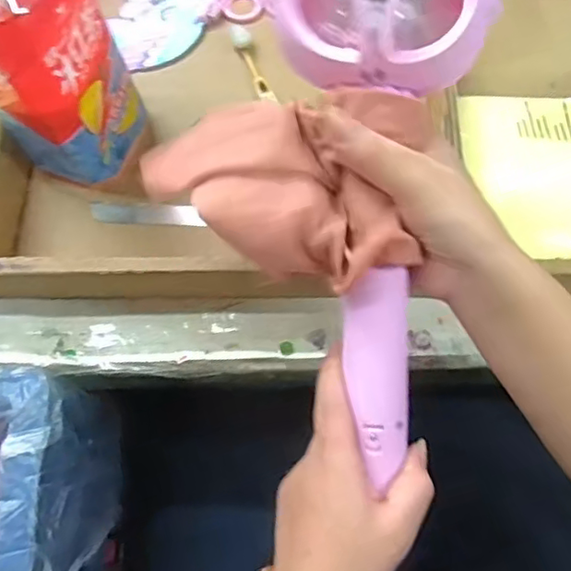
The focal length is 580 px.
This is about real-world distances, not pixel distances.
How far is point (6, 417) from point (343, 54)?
12.75 inches

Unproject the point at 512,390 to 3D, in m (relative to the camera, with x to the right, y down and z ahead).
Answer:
(0.134, 0.062, 0.330)

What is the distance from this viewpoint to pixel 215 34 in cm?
53.2

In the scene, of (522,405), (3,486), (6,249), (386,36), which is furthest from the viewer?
(6,249)

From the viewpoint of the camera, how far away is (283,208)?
0.975 ft

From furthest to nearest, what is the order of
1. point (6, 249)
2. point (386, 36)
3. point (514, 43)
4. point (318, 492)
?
1. point (514, 43)
2. point (6, 249)
3. point (318, 492)
4. point (386, 36)

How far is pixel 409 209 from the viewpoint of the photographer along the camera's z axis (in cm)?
28.6

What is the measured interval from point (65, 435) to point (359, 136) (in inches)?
11.48

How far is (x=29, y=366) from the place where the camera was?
0.438 metres

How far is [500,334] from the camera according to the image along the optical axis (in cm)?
30.6

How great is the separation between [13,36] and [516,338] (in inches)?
13.11

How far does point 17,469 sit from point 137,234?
0.590 ft

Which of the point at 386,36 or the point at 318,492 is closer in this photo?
the point at 386,36

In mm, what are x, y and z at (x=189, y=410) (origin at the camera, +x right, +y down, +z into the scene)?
(-84, 113, 538)

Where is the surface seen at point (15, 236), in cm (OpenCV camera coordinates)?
(-20.7, -3.8, 47.8)

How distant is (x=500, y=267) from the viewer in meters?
0.290

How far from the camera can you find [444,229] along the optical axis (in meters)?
0.288

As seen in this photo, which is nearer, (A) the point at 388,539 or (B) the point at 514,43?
(A) the point at 388,539

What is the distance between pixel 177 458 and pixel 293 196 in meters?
0.319

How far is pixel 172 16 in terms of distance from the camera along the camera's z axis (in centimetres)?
54.0

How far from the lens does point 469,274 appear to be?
29.7 cm

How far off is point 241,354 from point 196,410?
12.9cm

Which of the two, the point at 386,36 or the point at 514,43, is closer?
the point at 386,36
